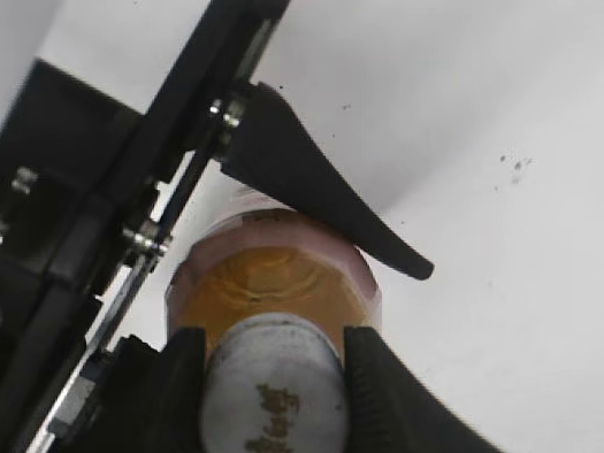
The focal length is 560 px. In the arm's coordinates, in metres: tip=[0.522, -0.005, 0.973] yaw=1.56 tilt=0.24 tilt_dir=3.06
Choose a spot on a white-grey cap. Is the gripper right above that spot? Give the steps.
White-grey cap: at (274, 402)
Going straight down, the gripper lands at: (276, 372)
Error right in the image ≈ -0.001 m
Error up in the image ≈ 0.002 m
Image right, in the arm's axes = (cos(yaw), sin(yaw)) = (cos(1.56), sin(1.56)) = (0.011, 1.000)
Image up, in the arm's axes = (-sin(yaw), cos(yaw)) = (-1.000, 0.011)
Move = error right * image right + error up * image up = -0.001 * (0.011, 1.000) + 0.002 * (-1.000, 0.011) = (-0.002, -0.001) m
New position = tip + move = (0.522, -0.005) + (-0.002, -0.001) = (0.520, -0.006) m
Length of the move = sqrt((-0.002)^2 + (-0.001)^2) = 0.002 m
Lined up (within 0.02 m)? 0.002 < 0.02, so yes
